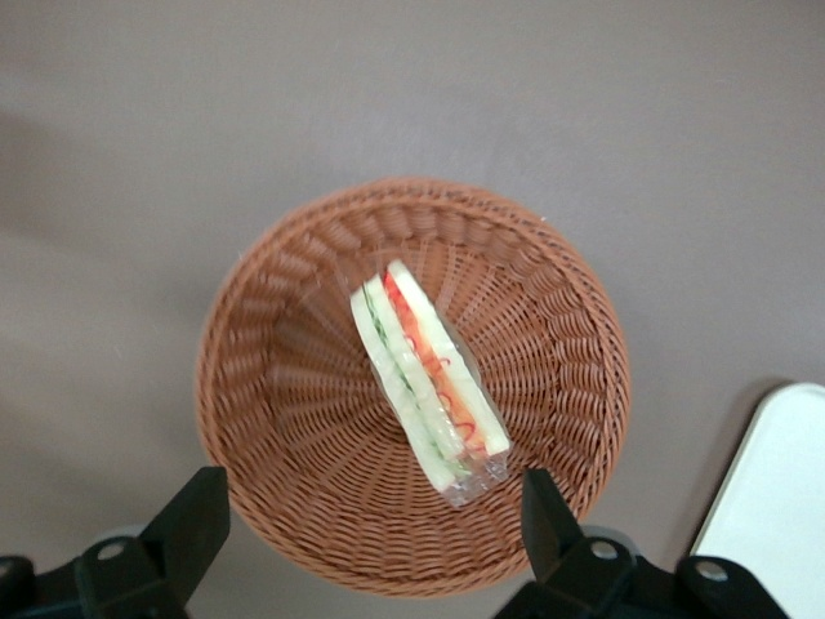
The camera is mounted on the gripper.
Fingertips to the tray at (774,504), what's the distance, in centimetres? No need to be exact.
The tray at (774,504) is 40 centimetres away.
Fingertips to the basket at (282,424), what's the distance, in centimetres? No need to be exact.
The basket at (282,424) is 24 centimetres away.
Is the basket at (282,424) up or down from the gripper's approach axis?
The gripper should go down.
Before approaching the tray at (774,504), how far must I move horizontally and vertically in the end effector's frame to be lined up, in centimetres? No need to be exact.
Go 30 centimetres right and 14 centimetres down.
